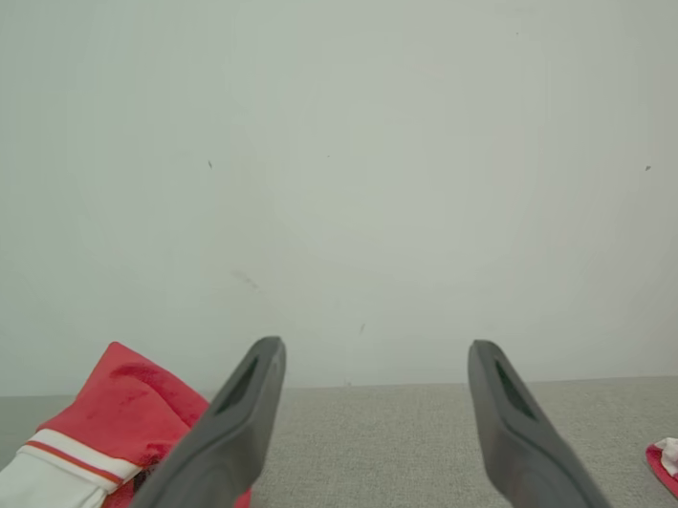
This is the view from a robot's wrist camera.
Find the depth of the spot at column 509, row 486. (in cm) Just the number.
7.7

What depth does the camera see the spot at column 411, row 210 at? (in cm) Just the number.
59.9

Depth of the spot at column 406, row 10 from the viewer? (in cm) Just the number.
55.5

What is the Euclidean distance between the spot at column 521, row 131 and the spot at column 619, row 185? (in cm) Just the number.
13.7

